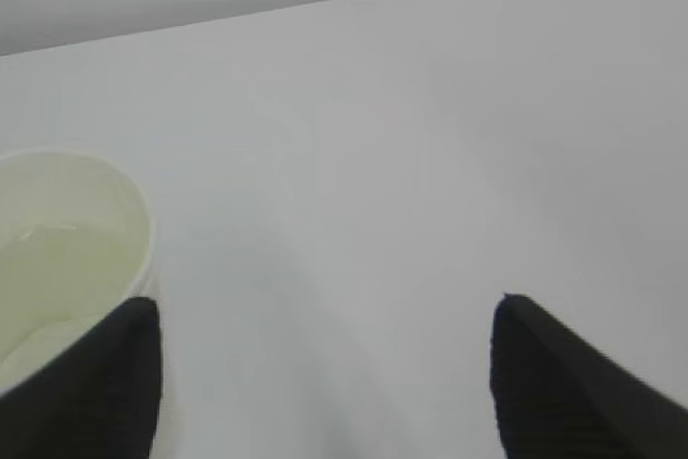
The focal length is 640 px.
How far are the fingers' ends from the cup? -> 0.106m.
